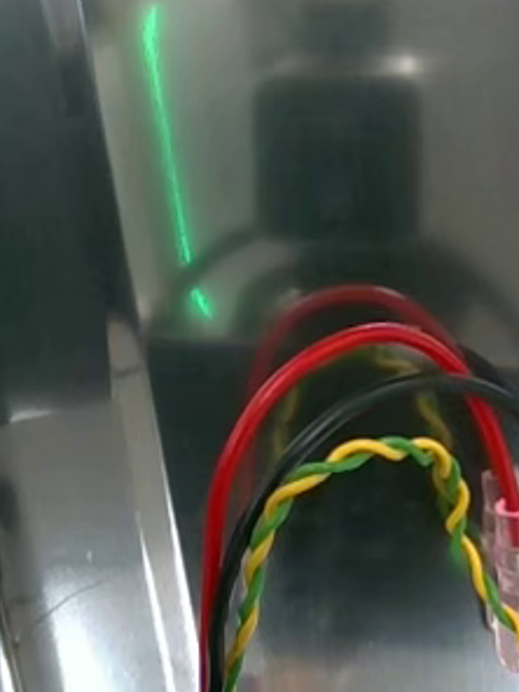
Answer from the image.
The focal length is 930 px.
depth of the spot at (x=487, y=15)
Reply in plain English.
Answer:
About 10.7cm from the camera.
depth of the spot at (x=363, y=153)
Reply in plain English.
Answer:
About 11.1cm from the camera.
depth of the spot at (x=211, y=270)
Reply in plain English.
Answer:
About 11.6cm from the camera.
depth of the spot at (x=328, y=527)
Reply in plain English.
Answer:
About 12.3cm from the camera.
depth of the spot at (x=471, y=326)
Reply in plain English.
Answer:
About 11.5cm from the camera.
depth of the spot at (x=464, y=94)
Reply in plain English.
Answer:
About 10.9cm from the camera.
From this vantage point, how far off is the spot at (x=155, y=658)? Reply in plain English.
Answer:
13.0cm or so.
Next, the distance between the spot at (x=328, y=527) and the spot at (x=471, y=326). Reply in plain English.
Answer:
Around 3.2cm, point to point.
